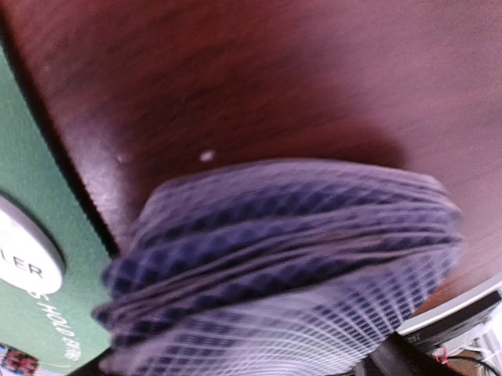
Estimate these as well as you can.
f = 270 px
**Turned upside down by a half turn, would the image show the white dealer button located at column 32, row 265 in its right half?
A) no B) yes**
B

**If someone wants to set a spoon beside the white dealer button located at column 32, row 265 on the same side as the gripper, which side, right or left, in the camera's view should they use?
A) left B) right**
B

